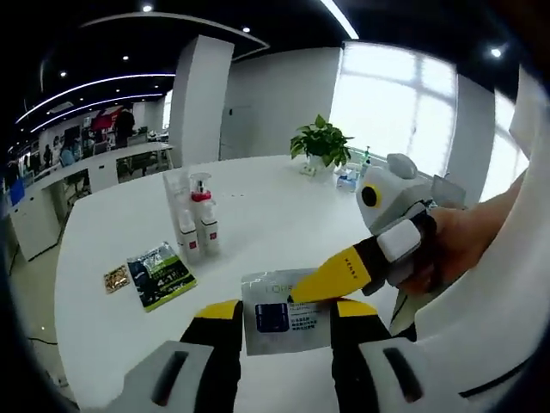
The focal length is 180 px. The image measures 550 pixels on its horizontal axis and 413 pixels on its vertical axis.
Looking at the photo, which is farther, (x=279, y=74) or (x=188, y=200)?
(x=279, y=74)

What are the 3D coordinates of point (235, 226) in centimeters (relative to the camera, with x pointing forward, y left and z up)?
(47.8, 13.0, -2.3)

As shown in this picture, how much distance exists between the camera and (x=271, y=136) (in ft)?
9.142

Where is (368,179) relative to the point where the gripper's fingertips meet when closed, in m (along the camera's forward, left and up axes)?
(0.049, -0.092, 0.091)

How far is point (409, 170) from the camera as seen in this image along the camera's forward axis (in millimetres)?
152

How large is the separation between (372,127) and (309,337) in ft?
8.314

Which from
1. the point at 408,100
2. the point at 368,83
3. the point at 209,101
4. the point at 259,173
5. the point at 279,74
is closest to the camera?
the point at 259,173

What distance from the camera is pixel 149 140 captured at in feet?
10.157

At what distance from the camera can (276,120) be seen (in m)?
2.649

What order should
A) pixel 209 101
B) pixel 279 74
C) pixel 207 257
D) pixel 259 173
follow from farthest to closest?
pixel 279 74 → pixel 209 101 → pixel 259 173 → pixel 207 257

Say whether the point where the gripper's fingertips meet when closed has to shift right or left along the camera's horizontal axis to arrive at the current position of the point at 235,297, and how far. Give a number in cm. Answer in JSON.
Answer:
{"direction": "left", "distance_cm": 8.0}

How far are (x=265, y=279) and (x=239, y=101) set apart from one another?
3.674 m

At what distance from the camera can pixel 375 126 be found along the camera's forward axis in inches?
75.95

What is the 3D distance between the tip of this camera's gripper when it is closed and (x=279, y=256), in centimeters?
27.7

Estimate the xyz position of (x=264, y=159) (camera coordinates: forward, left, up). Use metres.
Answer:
(1.347, 0.146, 0.450)

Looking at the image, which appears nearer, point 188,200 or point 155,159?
point 188,200

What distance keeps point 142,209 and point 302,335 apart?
630mm

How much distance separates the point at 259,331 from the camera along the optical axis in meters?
0.094

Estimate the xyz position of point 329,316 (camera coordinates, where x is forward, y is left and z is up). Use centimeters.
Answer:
(9.9, -2.9, -6.1)

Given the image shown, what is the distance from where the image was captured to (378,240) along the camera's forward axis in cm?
11.2

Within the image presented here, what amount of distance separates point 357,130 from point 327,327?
2.547 m

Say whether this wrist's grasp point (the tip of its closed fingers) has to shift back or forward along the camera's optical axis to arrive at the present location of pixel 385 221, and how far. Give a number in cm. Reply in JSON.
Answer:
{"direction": "forward", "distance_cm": 4.0}

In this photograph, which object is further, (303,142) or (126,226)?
(303,142)

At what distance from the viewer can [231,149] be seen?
3.328m

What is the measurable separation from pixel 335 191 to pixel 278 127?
226.0 cm

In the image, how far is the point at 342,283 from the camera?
10.5cm

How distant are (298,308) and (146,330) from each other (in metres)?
0.263
